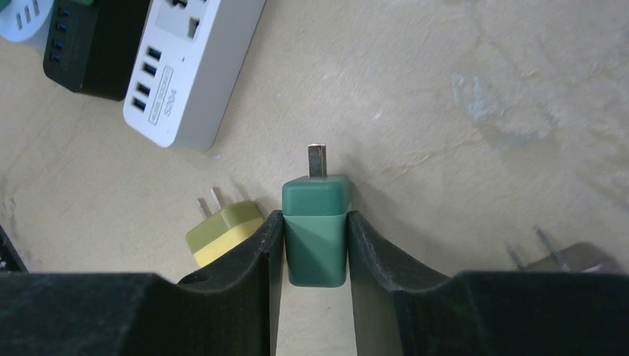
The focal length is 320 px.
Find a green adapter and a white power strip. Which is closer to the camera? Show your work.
Green adapter: pixel (315, 194), depth ≈ 13.1 cm
White power strip: pixel (195, 42), depth ≈ 17.1 cm
Comparison: 13.1 < 17.1
Answer: green adapter
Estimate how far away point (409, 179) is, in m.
0.160
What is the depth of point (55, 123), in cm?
27.9
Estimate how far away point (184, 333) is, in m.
0.043
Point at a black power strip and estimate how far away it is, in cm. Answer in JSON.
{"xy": [95, 33], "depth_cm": 20.4}
